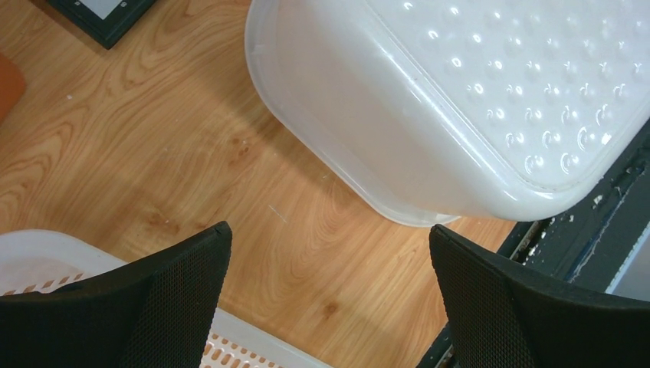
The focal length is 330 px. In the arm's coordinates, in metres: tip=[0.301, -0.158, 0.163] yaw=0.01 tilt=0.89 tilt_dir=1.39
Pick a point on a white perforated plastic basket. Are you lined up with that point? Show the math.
White perforated plastic basket: pixel (48, 260)
Spot straight below the gripper: (293, 206)
Error right in the image ≈ -0.136 m
Error up in the image ≈ -0.022 m
Image right, in the arm's axes = (cos(yaw), sin(yaw)) = (cos(0.01), sin(0.01)) = (1.000, 0.010)
Image up, in the arm's axes = (-sin(yaw), cos(yaw)) = (-0.010, 1.000)
Move = error right × image right + error up × image up = -0.136 × (1.000, 0.010) + (-0.022) × (-0.010, 1.000) = (-0.136, -0.023) m
Target = tip + move = (0.301, -0.158) + (-0.136, -0.023) = (0.165, -0.181) m
Length of the move = √((-0.136)² + (-0.023)²) = 0.138 m
Lined up (within 0.02 m)? 0.138 ≥ 0.02, so no
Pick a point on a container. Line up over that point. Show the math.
Container: pixel (466, 103)
Spot straight below the gripper: (293, 206)
Error right in the image ≈ 0.069 m
Error up in the image ≈ 0.060 m
Image right, in the arm's axes = (cos(yaw), sin(yaw)) = (cos(0.01), sin(0.01)) = (1.000, 0.010)
Image up, in the arm's axes = (-sin(yaw), cos(yaw)) = (-0.010, 1.000)
Move = error right × image right + error up × image up = 0.069 × (1.000, 0.010) + 0.060 × (-0.010, 1.000) = (0.068, 0.061) m
Target = tip + move = (0.301, -0.158) + (0.068, 0.061) = (0.369, -0.097) m
Length of the move = √(0.068² + 0.061²) = 0.091 m
Lined up before the move (within 0.02 m)? 0.091 ≥ 0.02, so no
